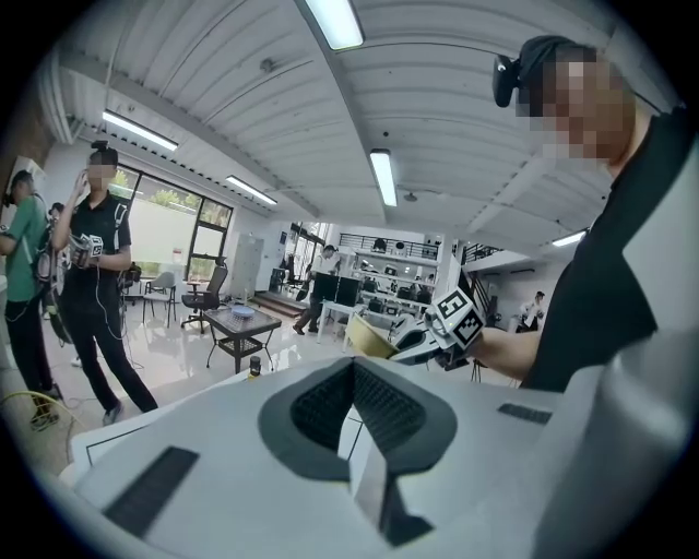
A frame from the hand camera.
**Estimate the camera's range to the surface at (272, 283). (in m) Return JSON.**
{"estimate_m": 4.99}

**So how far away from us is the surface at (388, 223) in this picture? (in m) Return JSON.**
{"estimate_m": 3.73}

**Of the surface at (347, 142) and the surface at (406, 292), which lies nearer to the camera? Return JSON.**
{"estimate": "surface at (347, 142)"}

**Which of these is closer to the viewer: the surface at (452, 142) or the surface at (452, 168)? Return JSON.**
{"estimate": "surface at (452, 142)"}

